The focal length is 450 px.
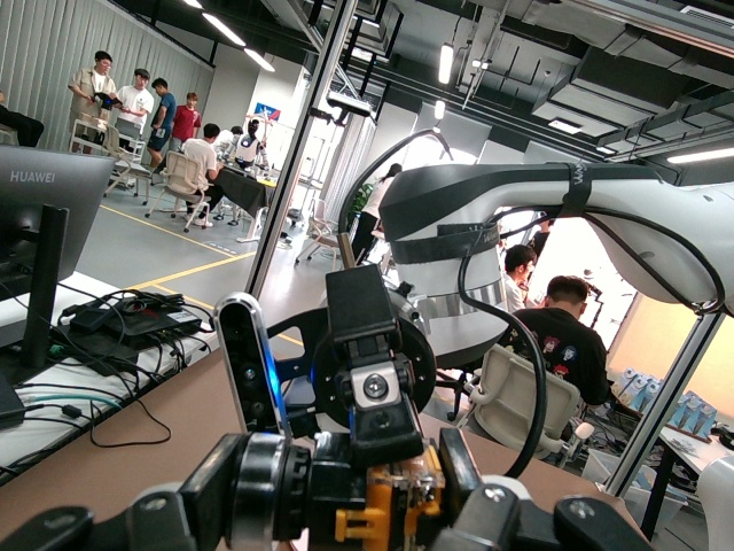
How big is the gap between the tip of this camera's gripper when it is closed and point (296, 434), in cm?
11.5

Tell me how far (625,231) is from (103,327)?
3.531 feet

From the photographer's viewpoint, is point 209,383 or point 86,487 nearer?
point 86,487

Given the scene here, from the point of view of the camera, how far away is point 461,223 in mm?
394

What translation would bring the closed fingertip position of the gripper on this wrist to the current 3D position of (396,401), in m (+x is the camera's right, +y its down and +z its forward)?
(0.019, -0.023, -0.021)

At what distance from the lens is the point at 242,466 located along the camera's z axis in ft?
0.42

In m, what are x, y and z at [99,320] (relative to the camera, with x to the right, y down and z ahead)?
(-0.631, 0.093, 1.026)

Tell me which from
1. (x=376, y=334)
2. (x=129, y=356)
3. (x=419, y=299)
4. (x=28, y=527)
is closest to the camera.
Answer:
(x=28, y=527)

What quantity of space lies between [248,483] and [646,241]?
16.19 inches

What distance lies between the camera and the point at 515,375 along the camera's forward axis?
1.97m

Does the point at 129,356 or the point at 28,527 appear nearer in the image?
the point at 28,527

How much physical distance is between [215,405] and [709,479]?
924 millimetres

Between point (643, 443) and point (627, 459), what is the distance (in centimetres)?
6.6

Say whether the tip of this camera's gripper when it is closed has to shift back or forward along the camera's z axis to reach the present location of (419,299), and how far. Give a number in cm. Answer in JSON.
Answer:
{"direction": "forward", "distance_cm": 24.7}

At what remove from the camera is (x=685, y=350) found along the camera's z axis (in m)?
1.21

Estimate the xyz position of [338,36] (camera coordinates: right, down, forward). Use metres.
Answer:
(-0.079, -0.613, 1.109)

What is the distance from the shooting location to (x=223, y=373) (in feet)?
3.69

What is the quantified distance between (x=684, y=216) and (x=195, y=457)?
819 millimetres

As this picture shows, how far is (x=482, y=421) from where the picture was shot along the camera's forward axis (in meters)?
2.06

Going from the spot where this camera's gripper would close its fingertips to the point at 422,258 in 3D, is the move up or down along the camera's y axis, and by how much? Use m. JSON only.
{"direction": "up", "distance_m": 0.082}

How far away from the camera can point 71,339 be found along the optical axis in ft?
3.17

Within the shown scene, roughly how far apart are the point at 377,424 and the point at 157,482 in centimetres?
73.9

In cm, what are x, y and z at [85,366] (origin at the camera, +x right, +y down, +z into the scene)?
(-60.6, 18.3, 93.6)

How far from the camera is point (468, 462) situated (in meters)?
0.13

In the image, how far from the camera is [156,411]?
0.89m

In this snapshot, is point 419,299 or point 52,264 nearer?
point 419,299

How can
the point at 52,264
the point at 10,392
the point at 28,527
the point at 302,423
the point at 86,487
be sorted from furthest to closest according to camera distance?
the point at 52,264, the point at 10,392, the point at 86,487, the point at 302,423, the point at 28,527
